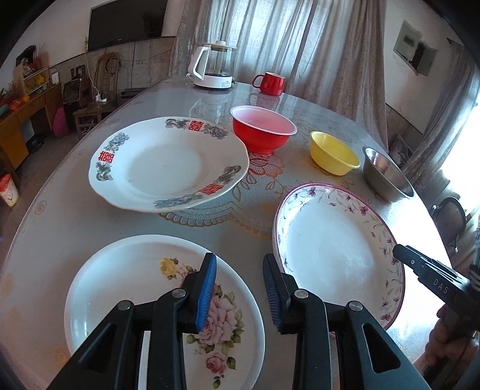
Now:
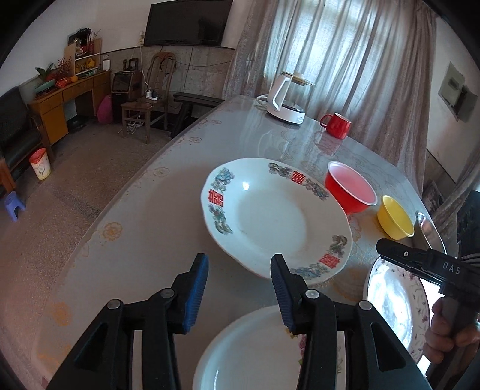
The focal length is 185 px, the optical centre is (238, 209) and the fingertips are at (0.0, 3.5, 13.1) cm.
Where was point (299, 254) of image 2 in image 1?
[184, 191]
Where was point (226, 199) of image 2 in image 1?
[116, 156]
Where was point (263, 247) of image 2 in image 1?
[144, 190]
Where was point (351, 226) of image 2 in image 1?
[267, 162]
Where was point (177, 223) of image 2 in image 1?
[84, 188]
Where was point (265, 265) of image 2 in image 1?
[132, 200]
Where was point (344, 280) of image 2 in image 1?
[251, 216]
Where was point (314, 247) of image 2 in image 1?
[203, 183]
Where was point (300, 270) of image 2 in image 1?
[169, 200]
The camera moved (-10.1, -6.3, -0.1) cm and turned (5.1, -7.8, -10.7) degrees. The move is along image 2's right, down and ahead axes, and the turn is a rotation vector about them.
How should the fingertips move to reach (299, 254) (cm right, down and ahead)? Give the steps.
Same point in image 1: (184, 191)
Lens distortion: small
Corrected for the turn = (184, 191) rotated by (-5.1, 7.8, 10.7) degrees = (213, 201)
Disparity in x = 213 - 299 = -86 px
Pixels from centre = 213 - 238 = -25 px
Depth = (focal length * move right - pixels from centre * move ahead) / disparity = (185 * (-10.1) - (-25) * (-0.1)) / (-86) = (-1868.5 - 2.5) / (-86) = -1871 / (-86) = 21.8 cm
Right of the camera: about 7.6 cm
Down from the camera: about 5.6 cm
Offset = (right, down, depth) - fingertips = (7.6, 5.6, 21.8) - (0.0, 3.5, 13.1) = (7.6, 2.1, 8.7) cm
If I closed now, would that point be between the fingertips? no
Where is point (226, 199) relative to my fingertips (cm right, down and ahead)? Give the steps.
Same point in image 1: (116, 156)
Lens distortion: too large to triangulate
Depth by eye: about 22.0 cm
Right of the camera = (x - centre x) * depth / focal length = (226 - 238) * 22.0 / 185 = -1.4 cm
Down from the camera = (y - centre y) * depth / focal length = (199 - 209) * 22.0 / 185 = -1.2 cm
Offset = (right, down, depth) - fingertips = (-1.4, -1.2, 22.0) - (0.0, 3.5, 13.1) = (-1.4, -4.7, 8.9) cm
If I closed now, would that point be between the fingertips? no
